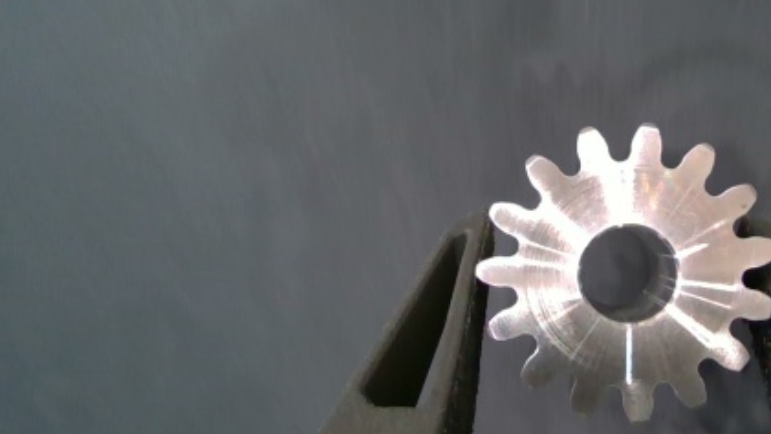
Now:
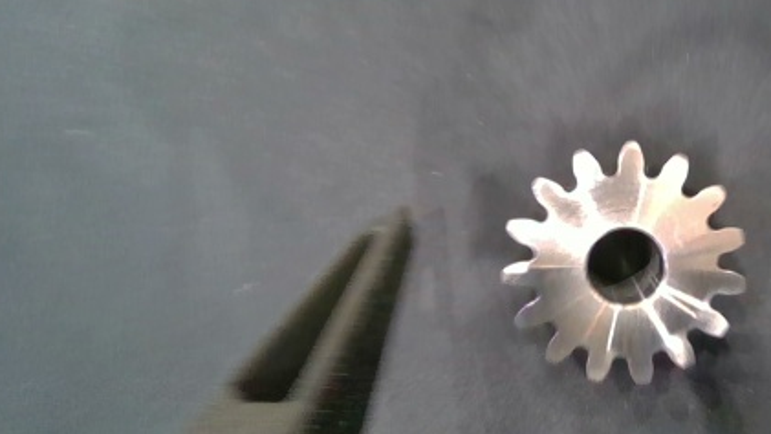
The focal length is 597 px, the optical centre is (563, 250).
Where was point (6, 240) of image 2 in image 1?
[147, 387]
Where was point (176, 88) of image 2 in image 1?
[265, 266]
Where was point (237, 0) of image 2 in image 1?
[306, 198]
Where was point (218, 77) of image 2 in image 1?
[296, 256]
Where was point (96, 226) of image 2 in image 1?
[210, 373]
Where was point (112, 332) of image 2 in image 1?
out of view
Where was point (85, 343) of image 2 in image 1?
out of view
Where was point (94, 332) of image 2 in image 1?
out of view
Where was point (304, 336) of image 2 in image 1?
on the gripper
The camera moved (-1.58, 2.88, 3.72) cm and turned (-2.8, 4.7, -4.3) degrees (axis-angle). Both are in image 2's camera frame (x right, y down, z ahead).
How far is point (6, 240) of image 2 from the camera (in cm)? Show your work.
In image 1: (147, 387)
Lens distortion: small
With the camera's turn undone = (147, 387) rotated by (2.8, -4.7, 4.3) degrees = (65, 329)
Shift in y = 329 − 240 = 89 px
Pixels from centre = 329 − 250 = 79 px
Depth = (focal length × move down − pixels from centre × move ahead) / shift = (597 × 2.88 − 79 × 3.72) / 89 = (1719.36 − 293.88) / 89 = 1425.48 / 89 = 16.0 cm
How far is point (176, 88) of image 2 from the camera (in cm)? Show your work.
In image 1: (265, 266)
Lens distortion: small
With the camera's turn undone = (265, 266) rotated by (2.8, -4.7, 4.3) degrees = (202, 212)
Shift in y = 212 − 88 = 124 px
Pixels from centre = 212 − 250 = -38 px
Depth = (focal length × move down − pixels from centre × move ahead) / shift = (597 × 2.88 − (-38) × 3.72) / 124 = (1719.36 − (-141.36)) / 124 = 1860.72 / 124 = 15.0 cm
